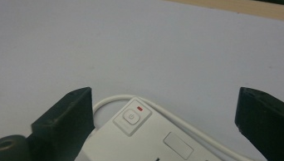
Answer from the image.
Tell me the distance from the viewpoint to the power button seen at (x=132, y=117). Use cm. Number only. 20.3
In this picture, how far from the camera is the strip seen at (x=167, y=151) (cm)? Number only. 17.8
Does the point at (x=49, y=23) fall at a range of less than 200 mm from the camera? No.
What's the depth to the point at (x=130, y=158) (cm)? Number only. 17.7
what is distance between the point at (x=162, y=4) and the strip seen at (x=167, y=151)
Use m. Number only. 0.311
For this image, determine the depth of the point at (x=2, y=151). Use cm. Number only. 5.4
